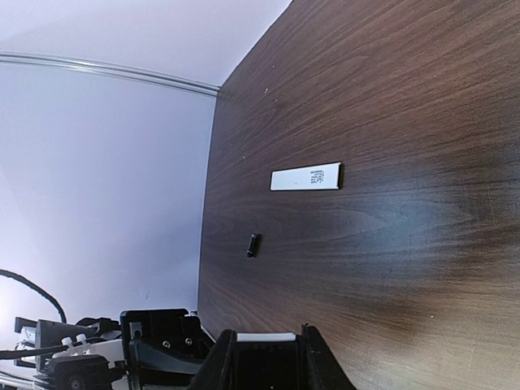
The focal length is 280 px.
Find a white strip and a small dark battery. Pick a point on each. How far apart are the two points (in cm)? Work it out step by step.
White strip: at (318, 176), depth ~ 32.0 cm
Small dark battery: at (255, 237), depth ~ 44.9 cm
Offset in the image plane ~ 12.1 cm
Depth offset = 44.9 - 32.0 = 12.9 cm
Straight-line distance = sqrt(offset in the image plane**2 + depth offset**2) = sqrt(12.1**2 + 12.9**2) = 17.7 cm
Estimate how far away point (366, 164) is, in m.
0.260
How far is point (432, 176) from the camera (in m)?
0.192
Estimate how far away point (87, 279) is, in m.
0.661
